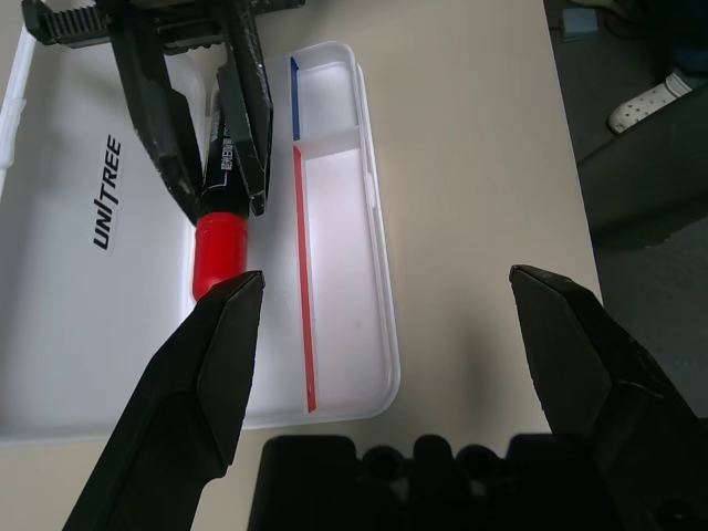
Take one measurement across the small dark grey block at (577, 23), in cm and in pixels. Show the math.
True span ~ 7.6 cm
Endpoints: (562, 23), (596, 23)
Apparent span = 596 - 562 = 34 px
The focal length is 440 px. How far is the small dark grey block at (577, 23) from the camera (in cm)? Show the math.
Depth = focal length * true span / apparent span = 440 * 7.6 / 34 = 98.4 cm
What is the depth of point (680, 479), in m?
0.064
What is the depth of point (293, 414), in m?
0.187
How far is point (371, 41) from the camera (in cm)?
25.5
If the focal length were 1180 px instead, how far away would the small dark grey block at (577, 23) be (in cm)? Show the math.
Depth = focal length * true span / apparent span = 1180 * 7.6 / 34 = 263.8 cm
